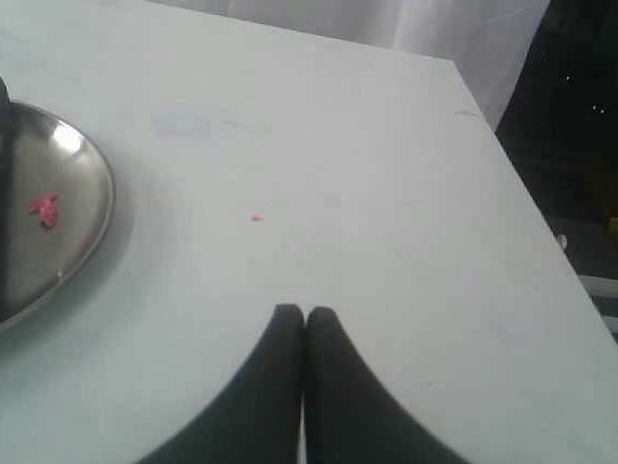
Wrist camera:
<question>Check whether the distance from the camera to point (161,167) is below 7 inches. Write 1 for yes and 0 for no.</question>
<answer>0</answer>
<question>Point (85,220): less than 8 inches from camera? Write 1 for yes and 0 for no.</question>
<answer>0</answer>
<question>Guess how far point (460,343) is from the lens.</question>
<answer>Approximately 13.5 inches.</answer>
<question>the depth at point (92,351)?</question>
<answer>Approximately 11.5 inches.</answer>
